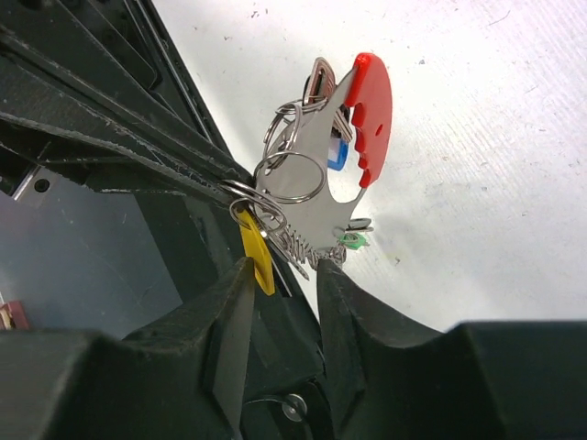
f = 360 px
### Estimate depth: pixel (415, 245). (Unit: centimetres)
34.6

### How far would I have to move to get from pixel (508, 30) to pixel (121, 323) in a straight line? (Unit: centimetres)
56.9

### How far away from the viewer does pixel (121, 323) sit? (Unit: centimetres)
51.1

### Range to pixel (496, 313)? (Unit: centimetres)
31.9

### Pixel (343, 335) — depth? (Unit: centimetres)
7.7

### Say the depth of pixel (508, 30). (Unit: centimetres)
30.9

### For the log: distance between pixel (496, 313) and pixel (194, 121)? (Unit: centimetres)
38.8

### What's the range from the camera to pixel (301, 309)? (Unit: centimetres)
39.9

